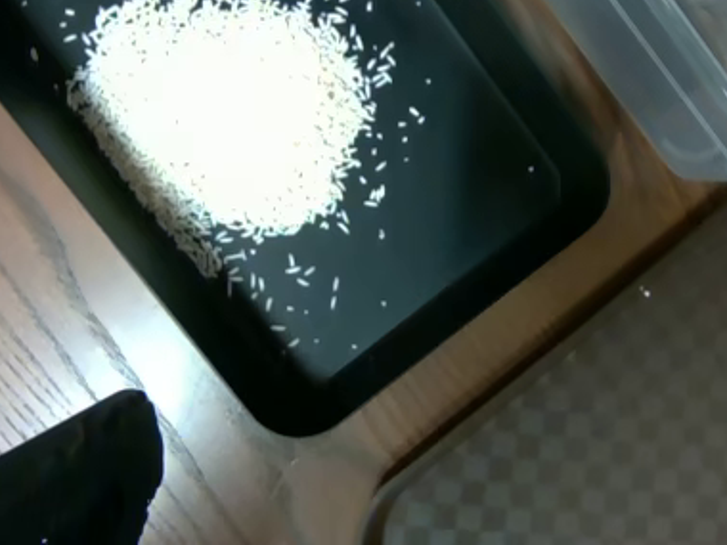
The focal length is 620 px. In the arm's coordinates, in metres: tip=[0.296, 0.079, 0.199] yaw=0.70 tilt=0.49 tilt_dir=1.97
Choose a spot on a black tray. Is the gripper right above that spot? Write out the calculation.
Black tray: at (500, 188)
Spot straight below the gripper: (376, 276)
Offset right in the image ≈ 0.060 m
Offset up in the image ≈ 0.043 m
Image right, in the arm's axes = (cos(yaw), sin(yaw)) = (cos(0.70), sin(0.70)) = (0.765, 0.644)
Image up, in the arm's axes = (-sin(yaw), cos(yaw)) = (-0.644, 0.765)
Move = offset right * image right + offset up * image up = 0.060 * (0.765, 0.644) + 0.043 * (-0.644, 0.765) = (0.018, 0.072) m
Goal = tip + move = (0.296, 0.079) + (0.018, 0.072) = (0.314, 0.151) m
Distance to move = sqrt(0.018^2 + 0.072^2) = 0.074 m
Lined up (within 0.02 m)? 0.074 >= 0.02, so no
